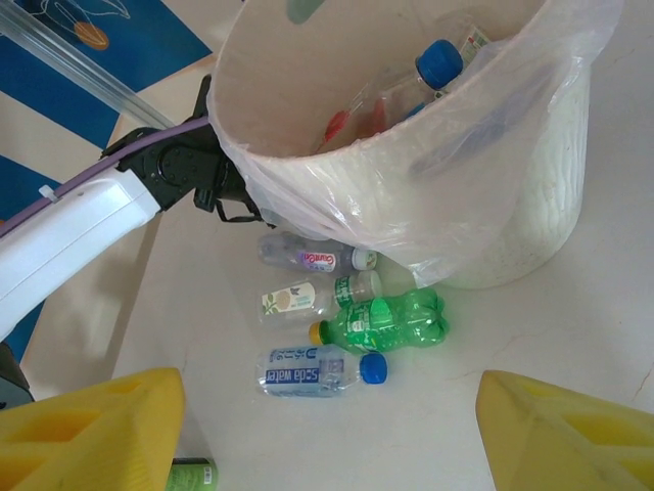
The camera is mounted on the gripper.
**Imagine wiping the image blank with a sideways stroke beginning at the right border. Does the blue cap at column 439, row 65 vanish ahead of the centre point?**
yes

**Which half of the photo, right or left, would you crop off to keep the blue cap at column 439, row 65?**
left

